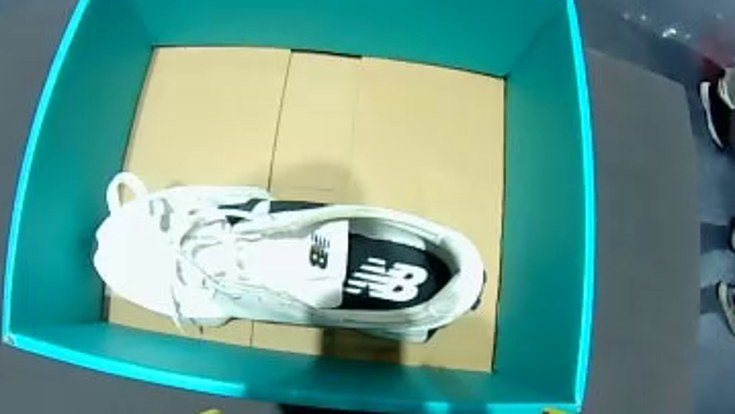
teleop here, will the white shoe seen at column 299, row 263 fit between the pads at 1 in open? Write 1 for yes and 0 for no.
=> 0
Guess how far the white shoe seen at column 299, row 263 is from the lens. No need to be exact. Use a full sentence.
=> The white shoe seen at column 299, row 263 appears at a camera distance of 26 cm.
